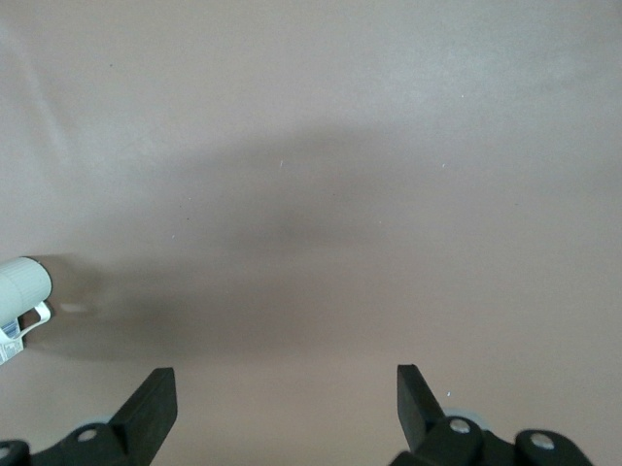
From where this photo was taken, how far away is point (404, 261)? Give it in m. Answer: 0.480
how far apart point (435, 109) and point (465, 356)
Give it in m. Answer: 0.327
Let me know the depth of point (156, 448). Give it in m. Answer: 0.132
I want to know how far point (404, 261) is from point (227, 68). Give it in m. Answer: 0.318
